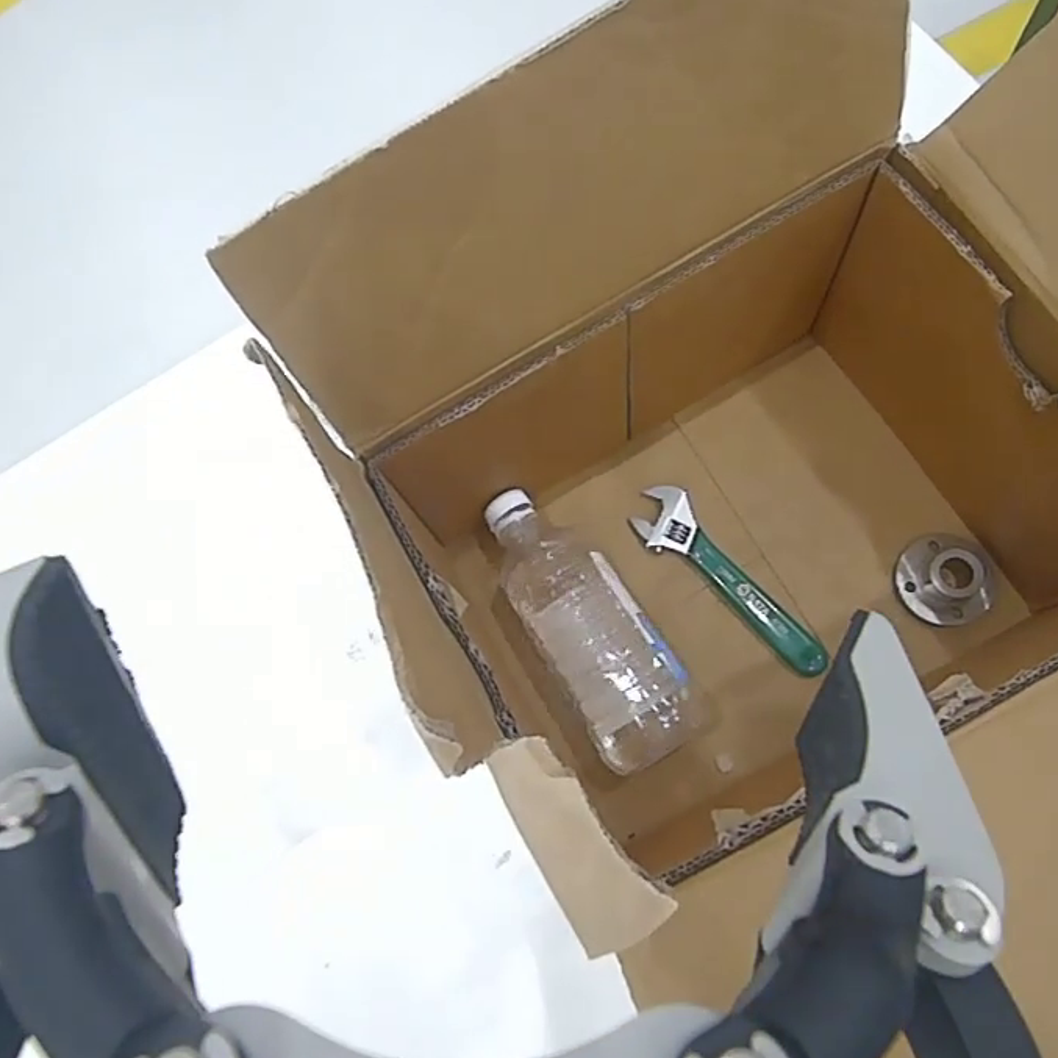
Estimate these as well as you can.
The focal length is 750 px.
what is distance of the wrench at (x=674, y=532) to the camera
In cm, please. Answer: Roughly 48.4 cm.
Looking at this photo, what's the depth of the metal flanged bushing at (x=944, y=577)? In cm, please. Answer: Roughly 45.0 cm.
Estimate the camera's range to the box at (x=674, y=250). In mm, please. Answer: Roughly 351 mm.
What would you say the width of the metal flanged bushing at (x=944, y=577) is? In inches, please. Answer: Roughly 2.3 in.
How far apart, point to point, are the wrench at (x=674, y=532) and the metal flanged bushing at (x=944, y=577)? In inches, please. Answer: Roughly 6.5 in.
